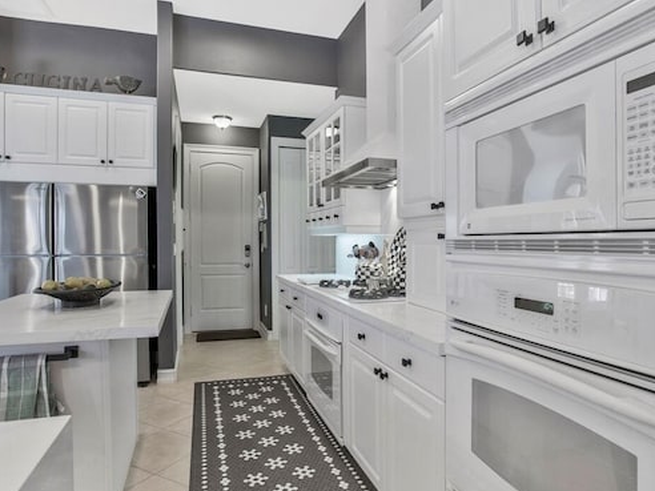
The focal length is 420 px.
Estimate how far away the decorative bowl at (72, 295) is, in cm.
188.1
